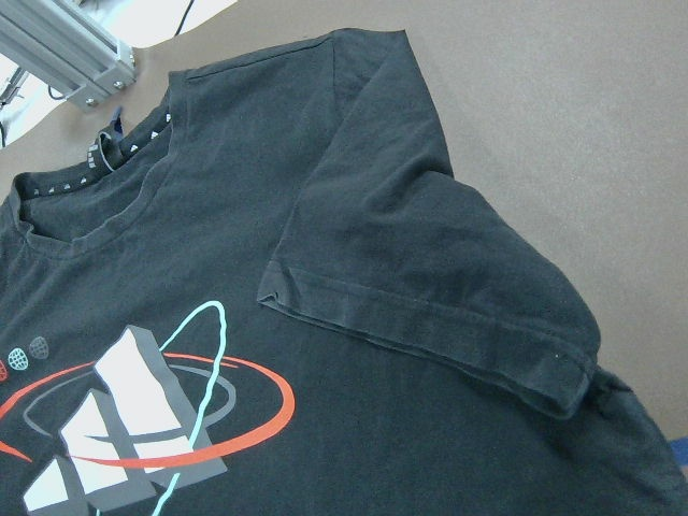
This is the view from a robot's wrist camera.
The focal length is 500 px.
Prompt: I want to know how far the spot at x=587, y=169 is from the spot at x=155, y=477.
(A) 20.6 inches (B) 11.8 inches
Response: (B)

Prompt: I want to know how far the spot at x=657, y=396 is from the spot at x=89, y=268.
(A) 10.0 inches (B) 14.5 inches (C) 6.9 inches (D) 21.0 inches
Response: (B)

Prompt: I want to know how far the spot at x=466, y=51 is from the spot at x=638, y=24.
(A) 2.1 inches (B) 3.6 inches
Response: (B)

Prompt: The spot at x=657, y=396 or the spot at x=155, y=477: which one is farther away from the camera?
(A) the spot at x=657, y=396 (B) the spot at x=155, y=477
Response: (B)

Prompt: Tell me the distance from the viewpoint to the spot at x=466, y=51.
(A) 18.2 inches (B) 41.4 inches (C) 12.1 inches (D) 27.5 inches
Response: (C)

